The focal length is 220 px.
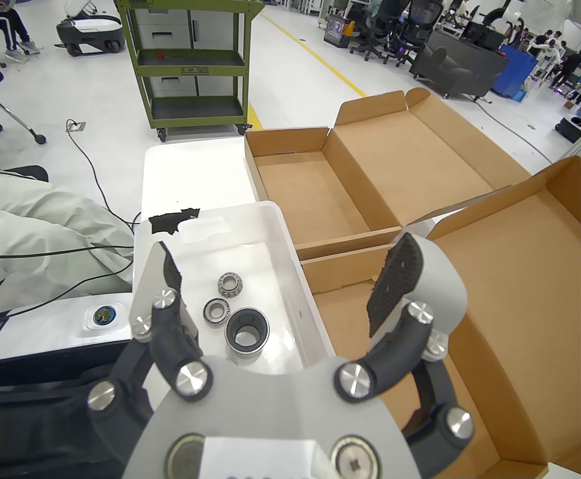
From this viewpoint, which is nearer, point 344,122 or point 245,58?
point 344,122

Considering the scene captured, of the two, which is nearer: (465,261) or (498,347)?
(498,347)

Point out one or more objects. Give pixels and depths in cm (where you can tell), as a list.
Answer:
- green cart [190, 68]: 121.7 cm
- clear plastic bin [283, 236]
- dark sleeve [248, 334]: 29.7 cm
- pale cloth [54, 227]: 49.7 cm

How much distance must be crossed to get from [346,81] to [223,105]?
1.88m

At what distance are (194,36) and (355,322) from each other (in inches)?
71.06

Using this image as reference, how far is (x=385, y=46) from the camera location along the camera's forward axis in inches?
133.21

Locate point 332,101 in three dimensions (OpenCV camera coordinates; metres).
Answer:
(0.509, -1.372, 2.213)

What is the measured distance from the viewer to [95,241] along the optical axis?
610mm

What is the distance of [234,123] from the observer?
153.0 cm

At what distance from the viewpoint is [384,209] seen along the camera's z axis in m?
0.40

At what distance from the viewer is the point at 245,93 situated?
4.707 feet

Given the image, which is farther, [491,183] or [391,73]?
[391,73]

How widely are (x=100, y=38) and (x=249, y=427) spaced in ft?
11.98

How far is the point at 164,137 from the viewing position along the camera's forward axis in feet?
4.89

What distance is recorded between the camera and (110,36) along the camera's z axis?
2176 millimetres

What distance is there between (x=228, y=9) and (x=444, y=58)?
308.2 cm

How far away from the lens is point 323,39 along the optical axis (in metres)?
3.69

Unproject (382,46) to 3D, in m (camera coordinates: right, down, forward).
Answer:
(1.664, -3.128, 3.424)
